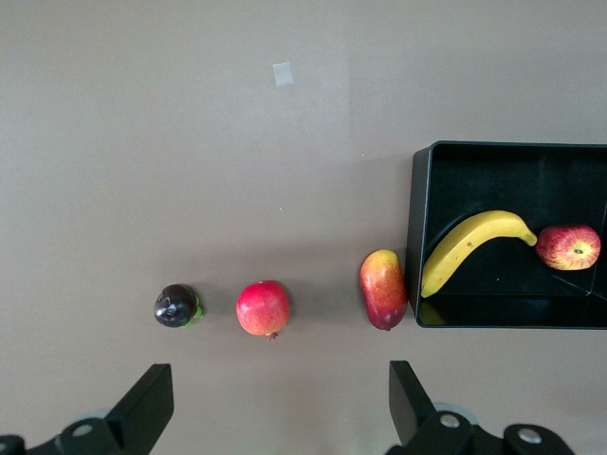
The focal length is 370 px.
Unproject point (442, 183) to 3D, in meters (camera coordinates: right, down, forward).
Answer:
(0.202, -0.072, 0.544)

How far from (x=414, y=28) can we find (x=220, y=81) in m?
0.278

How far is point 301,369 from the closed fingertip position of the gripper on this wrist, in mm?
468

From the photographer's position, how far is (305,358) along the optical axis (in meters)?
0.599

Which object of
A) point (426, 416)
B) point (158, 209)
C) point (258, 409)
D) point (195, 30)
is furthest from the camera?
point (258, 409)

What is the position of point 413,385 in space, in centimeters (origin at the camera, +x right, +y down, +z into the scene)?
(3.7, 5.3, 12.7)

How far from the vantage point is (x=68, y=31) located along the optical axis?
498 millimetres

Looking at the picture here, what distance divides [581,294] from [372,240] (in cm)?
35.0

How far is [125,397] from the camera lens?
122 millimetres

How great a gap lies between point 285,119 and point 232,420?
50.0 centimetres

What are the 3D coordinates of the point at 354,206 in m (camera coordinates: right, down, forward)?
(0.071, -0.038, 0.549)

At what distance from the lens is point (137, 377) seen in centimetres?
60.4

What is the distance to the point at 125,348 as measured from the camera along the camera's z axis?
594mm

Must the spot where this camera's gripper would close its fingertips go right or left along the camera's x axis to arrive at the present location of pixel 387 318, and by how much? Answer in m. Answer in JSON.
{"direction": "right", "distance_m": 0.127}

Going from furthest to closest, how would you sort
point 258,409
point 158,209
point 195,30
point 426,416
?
point 258,409
point 158,209
point 195,30
point 426,416

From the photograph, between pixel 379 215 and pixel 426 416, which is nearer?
pixel 426 416

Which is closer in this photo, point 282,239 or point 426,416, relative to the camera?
point 426,416

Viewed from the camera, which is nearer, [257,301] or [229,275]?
[257,301]

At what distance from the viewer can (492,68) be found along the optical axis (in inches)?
20.17

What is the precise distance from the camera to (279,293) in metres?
0.535

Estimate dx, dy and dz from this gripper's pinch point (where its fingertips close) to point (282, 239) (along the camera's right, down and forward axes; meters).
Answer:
(-0.026, -0.051, 0.393)

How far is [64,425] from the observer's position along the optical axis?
0.622 m

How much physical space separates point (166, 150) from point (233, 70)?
14.8 cm

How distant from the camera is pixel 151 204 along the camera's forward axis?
1.790 ft

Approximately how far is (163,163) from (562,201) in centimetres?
59.8

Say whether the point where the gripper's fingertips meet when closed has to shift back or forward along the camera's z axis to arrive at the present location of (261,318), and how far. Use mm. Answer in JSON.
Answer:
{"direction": "forward", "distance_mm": 349}

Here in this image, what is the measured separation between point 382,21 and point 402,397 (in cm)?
51.2
